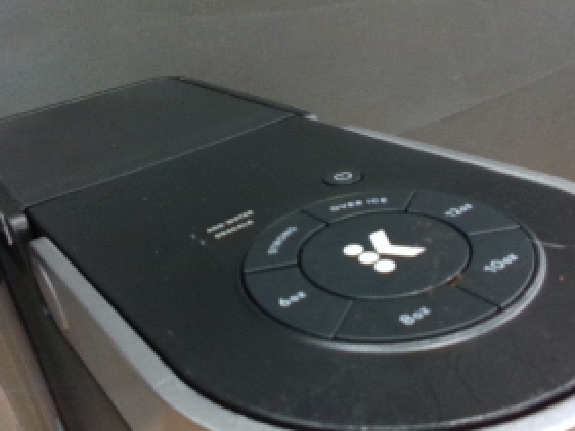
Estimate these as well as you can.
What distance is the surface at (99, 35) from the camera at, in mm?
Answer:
about 413 millimetres
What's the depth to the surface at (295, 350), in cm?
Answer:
about 11.8 centimetres
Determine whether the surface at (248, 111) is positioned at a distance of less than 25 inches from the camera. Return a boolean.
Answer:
true
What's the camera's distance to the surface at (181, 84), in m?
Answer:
about 0.323 metres
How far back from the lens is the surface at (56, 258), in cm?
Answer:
about 16.9 centimetres
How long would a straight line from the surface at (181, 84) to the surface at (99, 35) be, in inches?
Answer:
about 4.9 inches
